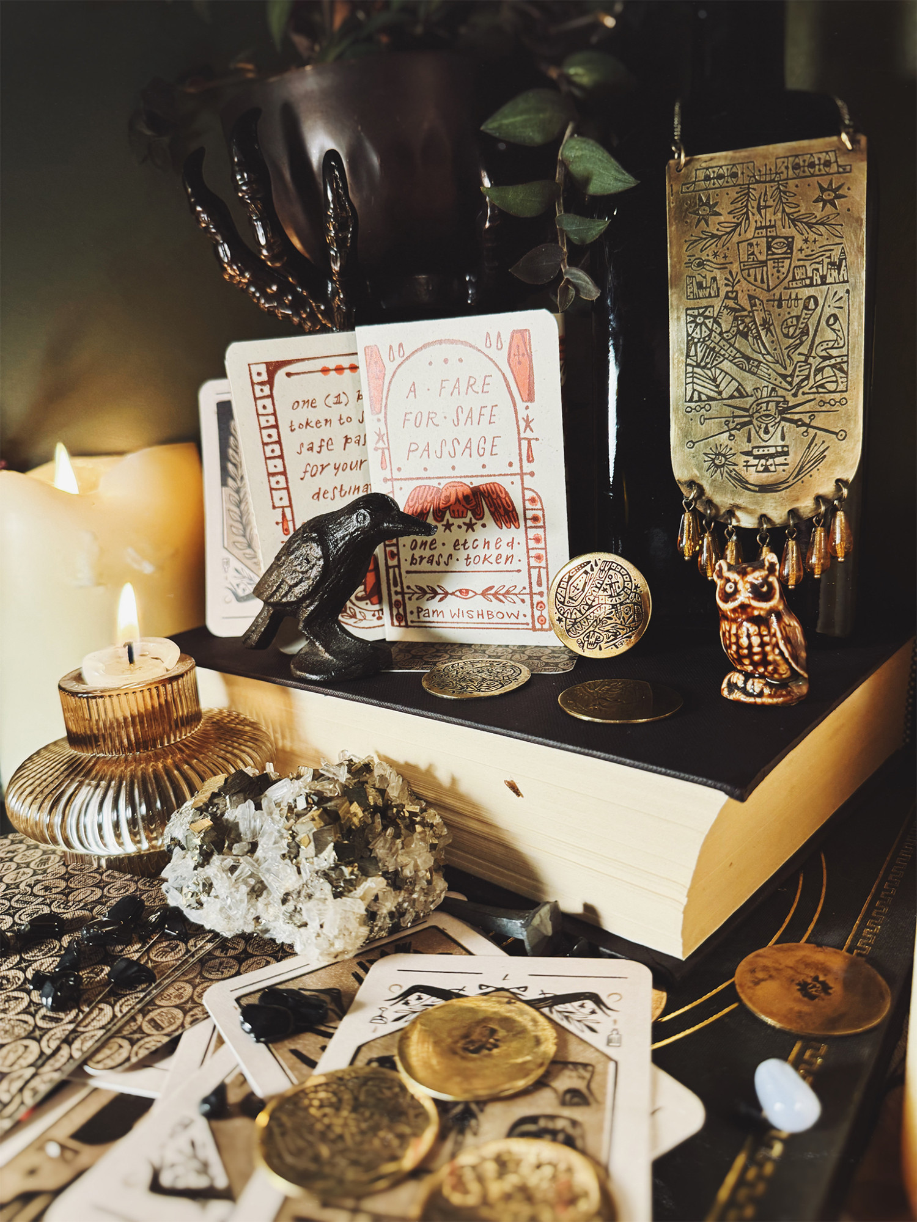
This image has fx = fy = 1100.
**Question:** Is the width of the ceramic owl figurine at (759, 634) above 5 centimeters? (yes/no)
**Answer:** no

**Question:** What does the black bird figurine at (327, 585) measure across?
**Answer:** Probably around 5.3 centimeters.

**Question:** How wide should I open the fingers to get around the dark ceramic vase at (383, 171)?
**Answer:** Best guess: 10.3 centimeters.

**Question:** At what distance from the camera does the skeletal hand sculpture at (275, 249) appear?
**Answer:** 43.0 centimeters or so.

**Question:** How big is the ceramic owl figurine at (759, 634) along its longest side?
**Answer:** 4.6 centimeters end to end.

